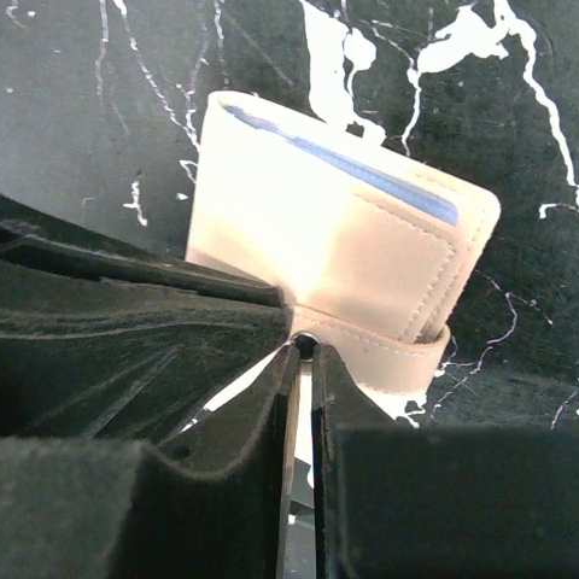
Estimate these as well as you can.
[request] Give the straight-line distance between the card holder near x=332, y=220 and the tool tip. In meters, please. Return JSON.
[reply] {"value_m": 0.041}
